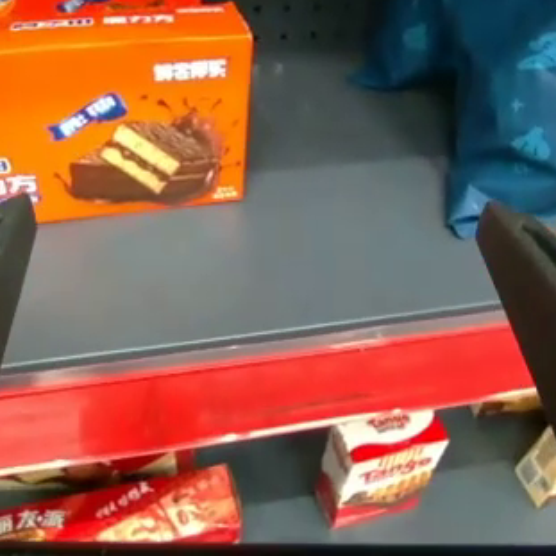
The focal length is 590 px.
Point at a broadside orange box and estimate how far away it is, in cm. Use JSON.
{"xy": [81, 111], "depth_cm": 29.2}
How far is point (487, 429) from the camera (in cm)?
71.1
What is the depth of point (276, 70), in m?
0.498
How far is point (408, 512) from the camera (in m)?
0.638
